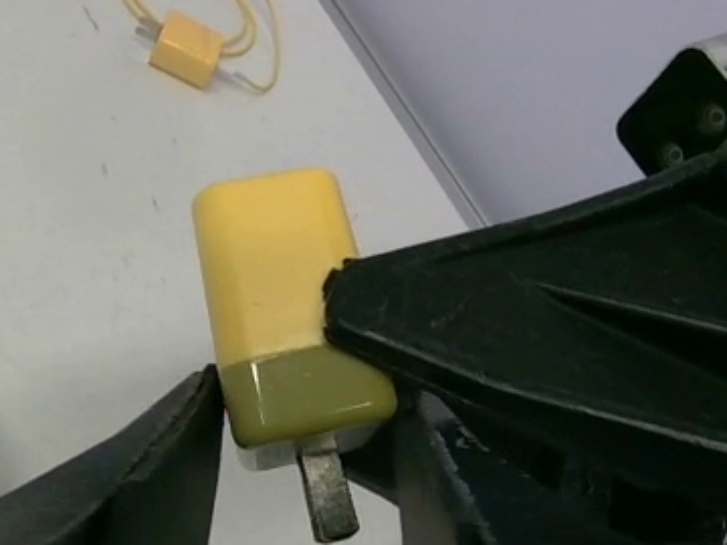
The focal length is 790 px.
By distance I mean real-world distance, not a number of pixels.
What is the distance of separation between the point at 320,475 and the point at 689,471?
0.06 m

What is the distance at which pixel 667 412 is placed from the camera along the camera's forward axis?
122mm

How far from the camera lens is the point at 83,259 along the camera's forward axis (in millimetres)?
432

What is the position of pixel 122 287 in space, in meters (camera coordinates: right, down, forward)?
(-0.134, 0.008, 0.436)

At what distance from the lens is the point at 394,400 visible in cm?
12.5

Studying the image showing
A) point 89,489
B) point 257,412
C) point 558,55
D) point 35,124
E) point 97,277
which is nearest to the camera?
point 89,489

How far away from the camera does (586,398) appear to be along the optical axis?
117 millimetres

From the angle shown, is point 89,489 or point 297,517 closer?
point 89,489

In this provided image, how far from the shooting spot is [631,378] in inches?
4.89

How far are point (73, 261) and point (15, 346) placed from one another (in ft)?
0.21

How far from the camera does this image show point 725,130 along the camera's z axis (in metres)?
0.22

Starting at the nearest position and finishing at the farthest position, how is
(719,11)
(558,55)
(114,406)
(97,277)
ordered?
1. (114,406)
2. (97,277)
3. (719,11)
4. (558,55)

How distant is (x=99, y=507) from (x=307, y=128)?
55.0cm

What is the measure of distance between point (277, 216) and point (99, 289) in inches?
12.79

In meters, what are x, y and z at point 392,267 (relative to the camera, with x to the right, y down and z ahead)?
(0.004, -0.001, 0.124)

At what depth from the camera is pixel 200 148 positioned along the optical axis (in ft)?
1.75

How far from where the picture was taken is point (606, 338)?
12.7cm

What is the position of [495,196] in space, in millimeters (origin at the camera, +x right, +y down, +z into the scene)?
(120, -69, 728)

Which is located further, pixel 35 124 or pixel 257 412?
pixel 35 124

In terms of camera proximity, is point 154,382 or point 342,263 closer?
point 342,263

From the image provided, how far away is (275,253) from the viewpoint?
127mm

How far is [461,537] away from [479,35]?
0.68 metres

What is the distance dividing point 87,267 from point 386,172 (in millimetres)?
279
